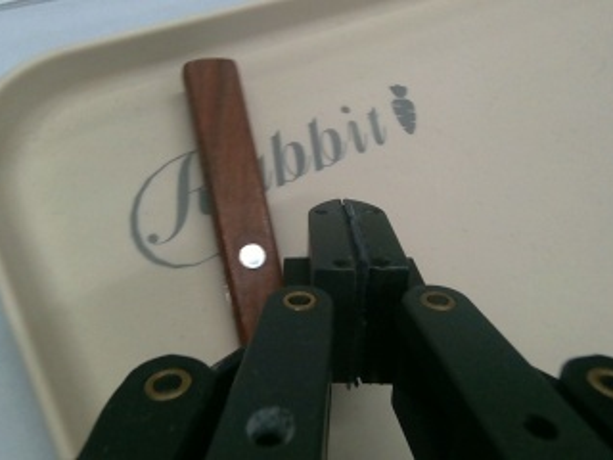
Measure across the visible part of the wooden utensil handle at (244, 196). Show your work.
Physical size ≈ 1.5 cm
Opposite edges: (208, 204), (265, 192)
Size in the image = √((265 − 208)² + (204 − 192)²) = 58 px
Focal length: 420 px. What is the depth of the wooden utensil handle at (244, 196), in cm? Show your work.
Depth = focal length × physical size / size in the image = 420 × 1.5 / 58 = 10.9 cm
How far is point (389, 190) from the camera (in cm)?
13.0
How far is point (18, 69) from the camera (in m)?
0.10
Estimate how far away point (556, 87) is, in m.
0.16
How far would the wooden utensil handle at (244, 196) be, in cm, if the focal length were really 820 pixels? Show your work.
Depth = focal length × physical size / size in the image = 820 × 1.5 / 58 = 21.2 cm
